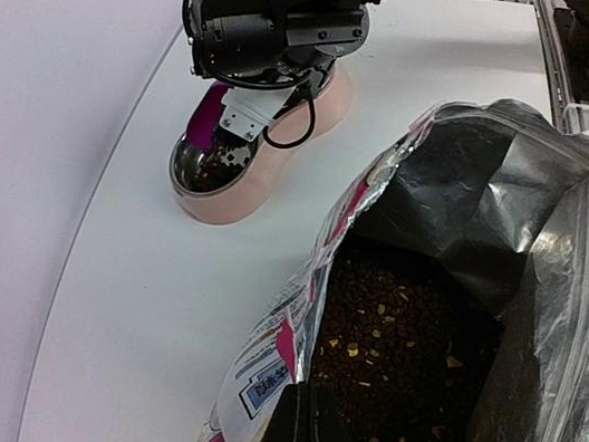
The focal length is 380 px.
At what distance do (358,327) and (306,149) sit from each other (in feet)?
0.947

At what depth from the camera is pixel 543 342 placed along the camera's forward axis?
0.421 ft

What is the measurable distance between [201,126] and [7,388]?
551 mm

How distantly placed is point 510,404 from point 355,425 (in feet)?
0.501

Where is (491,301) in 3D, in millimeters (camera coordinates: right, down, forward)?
(134, 57, 232)

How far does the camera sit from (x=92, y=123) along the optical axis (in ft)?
1.995

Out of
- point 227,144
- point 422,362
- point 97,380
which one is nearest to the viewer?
point 422,362

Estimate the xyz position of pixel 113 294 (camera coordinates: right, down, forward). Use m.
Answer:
(-0.270, 0.110, 0.517)

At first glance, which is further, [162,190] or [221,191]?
[162,190]

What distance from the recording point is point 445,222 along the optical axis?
0.213 metres

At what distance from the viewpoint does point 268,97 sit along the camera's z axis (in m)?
0.327

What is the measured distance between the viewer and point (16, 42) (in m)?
0.435

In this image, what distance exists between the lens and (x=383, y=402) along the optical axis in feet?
0.867

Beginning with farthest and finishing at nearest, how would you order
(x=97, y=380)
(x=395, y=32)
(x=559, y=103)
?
(x=395, y=32) → (x=97, y=380) → (x=559, y=103)

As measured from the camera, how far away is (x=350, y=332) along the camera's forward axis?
28.5 centimetres

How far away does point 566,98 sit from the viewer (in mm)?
404

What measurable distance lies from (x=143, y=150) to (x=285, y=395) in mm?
611

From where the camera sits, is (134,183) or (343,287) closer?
(343,287)

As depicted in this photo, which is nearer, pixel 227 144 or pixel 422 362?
pixel 422 362

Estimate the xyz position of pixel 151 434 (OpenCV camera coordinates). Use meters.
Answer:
(-0.186, 0.277, 0.415)

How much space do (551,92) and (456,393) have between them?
1.421ft

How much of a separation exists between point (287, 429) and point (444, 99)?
49.5cm

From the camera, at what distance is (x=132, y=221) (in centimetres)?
55.7
